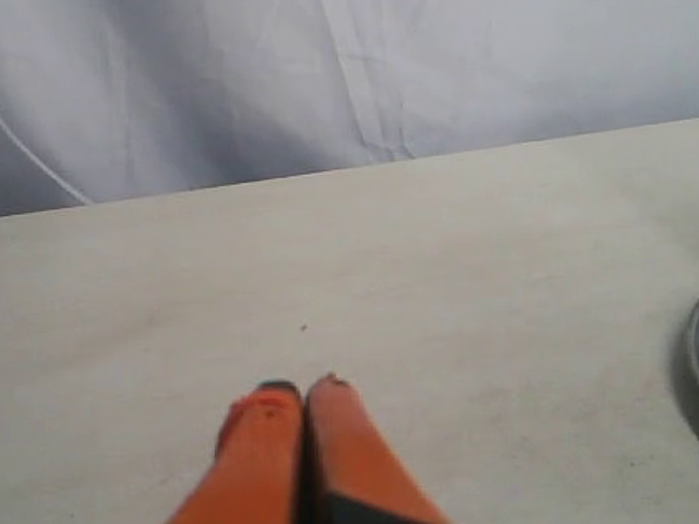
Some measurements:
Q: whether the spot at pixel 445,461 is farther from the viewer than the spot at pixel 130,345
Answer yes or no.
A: no
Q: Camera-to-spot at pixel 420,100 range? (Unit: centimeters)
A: 77.1 cm
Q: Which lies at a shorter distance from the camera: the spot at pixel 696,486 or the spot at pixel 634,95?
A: the spot at pixel 696,486
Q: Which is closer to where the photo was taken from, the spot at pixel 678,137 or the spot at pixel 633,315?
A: the spot at pixel 633,315
